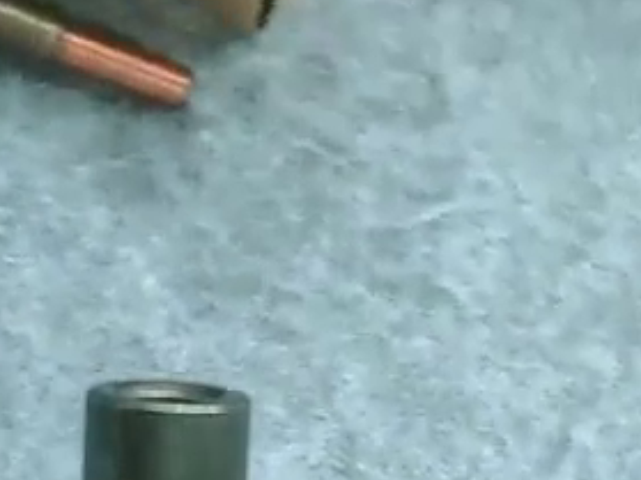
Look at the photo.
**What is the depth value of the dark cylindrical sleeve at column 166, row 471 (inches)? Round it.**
about 4 in

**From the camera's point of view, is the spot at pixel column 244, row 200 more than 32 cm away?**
no

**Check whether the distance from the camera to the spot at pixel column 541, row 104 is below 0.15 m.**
no

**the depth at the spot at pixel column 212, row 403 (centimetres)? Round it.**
about 11 cm

